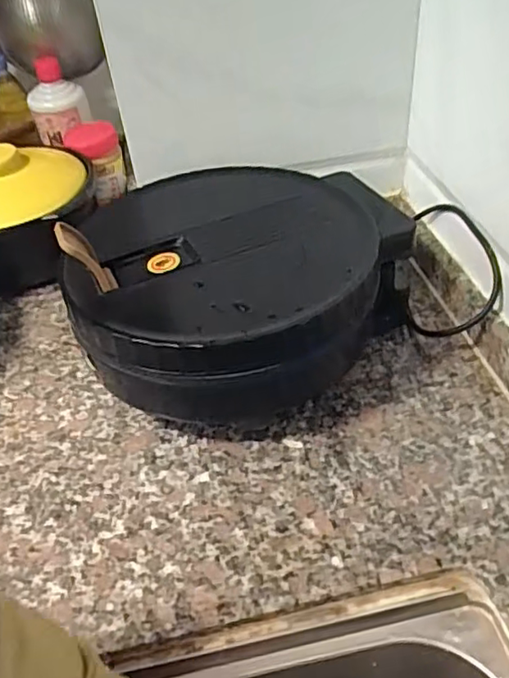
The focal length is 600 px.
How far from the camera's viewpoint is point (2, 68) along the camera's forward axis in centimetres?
89.1

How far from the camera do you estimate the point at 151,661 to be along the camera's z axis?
1.396ft

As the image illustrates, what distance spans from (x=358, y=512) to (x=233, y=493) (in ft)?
0.348

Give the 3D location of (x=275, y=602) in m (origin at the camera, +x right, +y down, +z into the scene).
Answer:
(0.016, 0.192, 0.433)

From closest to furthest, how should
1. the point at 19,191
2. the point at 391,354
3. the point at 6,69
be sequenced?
the point at 391,354, the point at 19,191, the point at 6,69

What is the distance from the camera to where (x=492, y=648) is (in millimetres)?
421

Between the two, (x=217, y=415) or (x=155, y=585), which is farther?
(x=217, y=415)

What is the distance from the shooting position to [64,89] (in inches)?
33.89

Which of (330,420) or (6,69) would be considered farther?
(6,69)

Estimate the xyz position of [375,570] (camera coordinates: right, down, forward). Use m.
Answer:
(0.091, 0.173, 0.443)

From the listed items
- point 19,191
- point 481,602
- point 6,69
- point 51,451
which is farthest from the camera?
point 6,69

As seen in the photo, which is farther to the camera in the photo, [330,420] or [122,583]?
[330,420]

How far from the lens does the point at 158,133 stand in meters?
0.917

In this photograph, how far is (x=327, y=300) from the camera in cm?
48.4

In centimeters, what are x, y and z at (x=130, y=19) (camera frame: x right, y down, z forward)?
(-11.4, -29.5, 57.0)

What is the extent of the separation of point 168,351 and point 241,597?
0.192 meters

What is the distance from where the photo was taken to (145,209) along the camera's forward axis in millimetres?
675

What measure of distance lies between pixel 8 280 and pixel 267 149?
44.8 cm

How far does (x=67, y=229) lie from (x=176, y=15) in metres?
0.224

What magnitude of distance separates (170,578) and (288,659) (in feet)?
0.345

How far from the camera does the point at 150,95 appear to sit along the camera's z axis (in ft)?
2.625

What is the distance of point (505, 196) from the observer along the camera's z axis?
1.959 feet

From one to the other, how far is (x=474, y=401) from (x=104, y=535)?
351 mm
